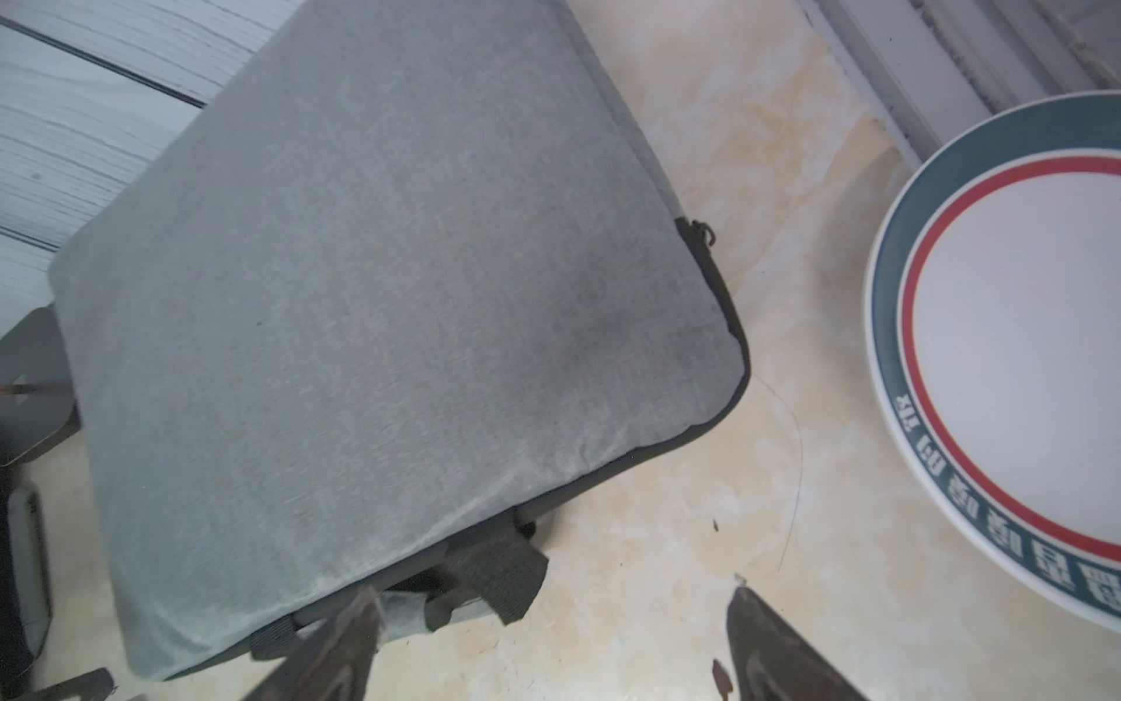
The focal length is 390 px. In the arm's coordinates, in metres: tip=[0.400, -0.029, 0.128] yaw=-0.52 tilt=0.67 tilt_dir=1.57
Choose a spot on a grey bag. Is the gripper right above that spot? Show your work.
Grey bag: pixel (399, 315)
Going straight down, the gripper lands at: (638, 497)
Offset right in the picture ≈ -0.095 m
Offset up in the picture ≈ 0.080 m
Picture right, in the arm's axes = (cos(yaw), sin(yaw)) = (cos(-0.52), sin(-0.52)) = (0.868, -0.497)
Picture up, in the arm's axes = (-sin(yaw), cos(yaw)) = (0.497, 0.868)
Move = offset right × picture right + offset up × picture up = -0.095 × (0.868, -0.497) + 0.080 × (0.497, 0.868) = (-0.043, 0.117) m
Goal = tip + move = (0.400, -0.029) + (-0.043, 0.117) = (0.357, 0.088) m
Distance to move = √((-0.043)² + 0.117²) = 0.125 m
Lined up (within 0.02 m)? 0.125 ≥ 0.02, so no
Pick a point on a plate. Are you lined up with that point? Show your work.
Plate: pixel (994, 266)
Going straight down, the gripper lands at: (638, 497)
Offset right in the picture ≈ 0.142 m
Offset up in the picture ≈ 0.095 m
Picture right, in the arm's axes = (cos(yaw), sin(yaw)) = (cos(-0.52), sin(-0.52)) = (0.868, -0.497)
Picture up, in the arm's axes = (-sin(yaw), cos(yaw)) = (0.497, 0.868)
Move = offset right × picture right + offset up × picture up = 0.142 × (0.868, -0.497) + 0.095 × (0.497, 0.868) = (0.170, 0.012) m
Goal = tip + move = (0.400, -0.029) + (0.170, 0.012) = (0.570, -0.017) m
Distance to move = √(0.170² + 0.012²) = 0.170 m
Lined up (within 0.02 m)? 0.170 ≥ 0.02, so no
